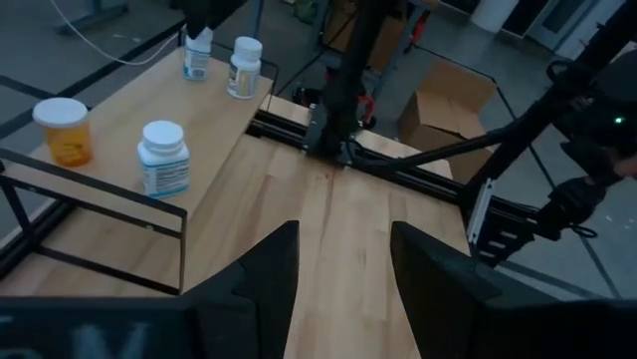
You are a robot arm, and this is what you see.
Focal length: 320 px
For a vector drawn from the printed label at (x=166, y=176) to the orange medicine bottle at (x=61, y=113) in image coordinates, does its horizontal component point left or right? Left.
Would pushing the orange medicine bottle at (x=61, y=113) to the left, as seen from the camera, move it toward the printed label at (x=166, y=176)? No.
Which of the printed label at (x=166, y=176) or the orange medicine bottle at (x=61, y=113) would a wiper moving upward from the image's bottom border reach sooner? The printed label.
